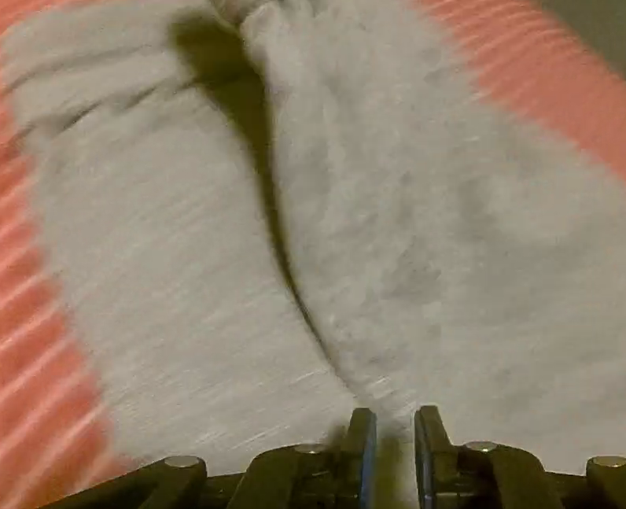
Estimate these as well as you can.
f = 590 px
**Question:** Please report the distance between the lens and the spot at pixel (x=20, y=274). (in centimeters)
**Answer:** 17 cm

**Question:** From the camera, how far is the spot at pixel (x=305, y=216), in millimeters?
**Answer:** 180 mm

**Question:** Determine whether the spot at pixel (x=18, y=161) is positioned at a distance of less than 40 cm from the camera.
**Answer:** yes

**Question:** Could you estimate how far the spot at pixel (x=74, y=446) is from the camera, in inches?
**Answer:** 6 in

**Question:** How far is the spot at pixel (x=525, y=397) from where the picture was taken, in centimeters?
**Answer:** 18 cm

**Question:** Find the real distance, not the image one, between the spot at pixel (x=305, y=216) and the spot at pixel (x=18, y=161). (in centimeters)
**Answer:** 10 cm

